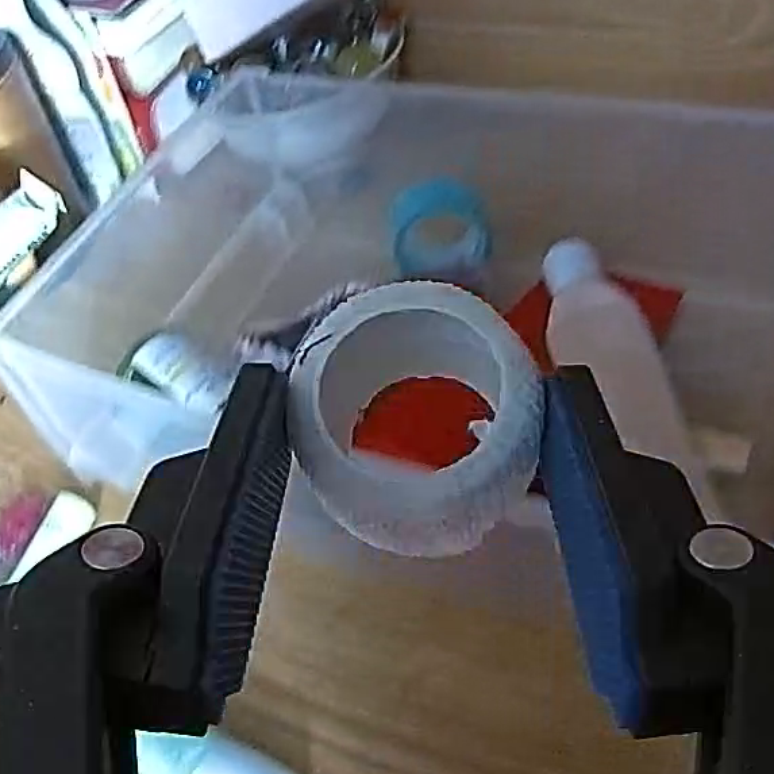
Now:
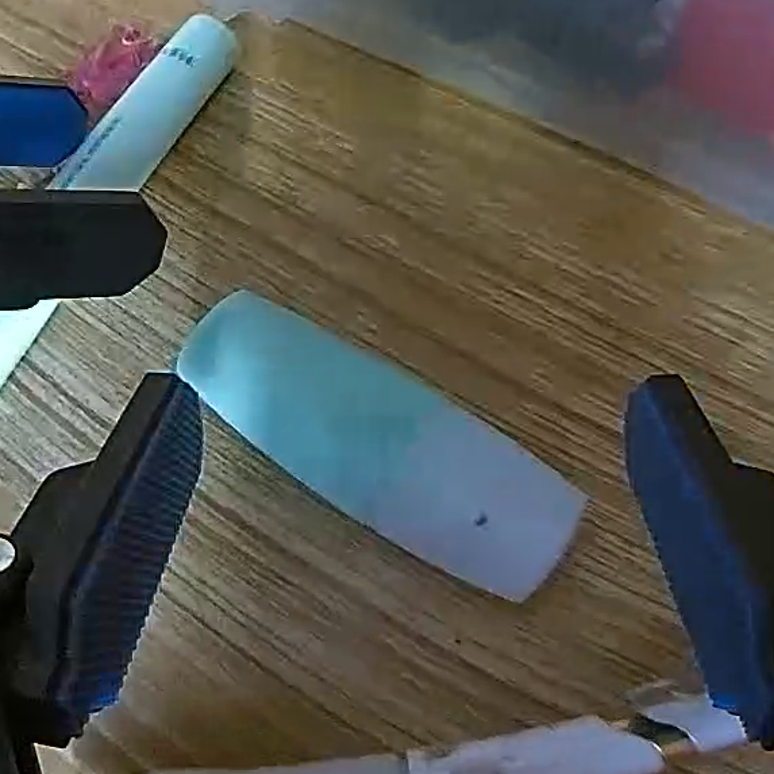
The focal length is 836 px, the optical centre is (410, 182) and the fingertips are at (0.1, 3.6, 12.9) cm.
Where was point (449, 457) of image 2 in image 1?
[217, 767]
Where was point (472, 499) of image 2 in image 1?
out of view
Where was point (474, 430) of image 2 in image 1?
[238, 752]
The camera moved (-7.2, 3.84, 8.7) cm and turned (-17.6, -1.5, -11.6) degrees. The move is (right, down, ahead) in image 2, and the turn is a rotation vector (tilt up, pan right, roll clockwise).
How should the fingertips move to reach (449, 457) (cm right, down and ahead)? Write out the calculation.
Match in image 1: (217, 767)
Lens distortion: too large to triangulate
Depth ≈ 12.1 cm
Right of the camera = (x - centre x) × depth / focal length = (449 - 410) × 12.1 / 836 = 0.6 cm
Down from the camera = (y - centre y) × depth / focal length = (457 - 182) × 12.1 / 836 = 4.0 cm
From the fingertips = (right, down, depth) - fingertips = (0.6, 4.0, 12.1) - (0.1, 3.6, 12.9) = (0.5, 0.4, -0.8) cm
Between the fingers? yes
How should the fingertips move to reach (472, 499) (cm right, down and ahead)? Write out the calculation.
Match in image 1: out of view, so can't triangulate
Depth ≈ 11.7 cm
Right of the camera ≈ 0.9 cm
Down from the camera ≈ 4.7 cm
From the fingertips = (right, down, depth) - fingertips = (0.9, 4.7, 11.7) - (0.1, 3.6, 12.9) = (0.8, 1.1, -1.2) cm
Between the fingers? yes
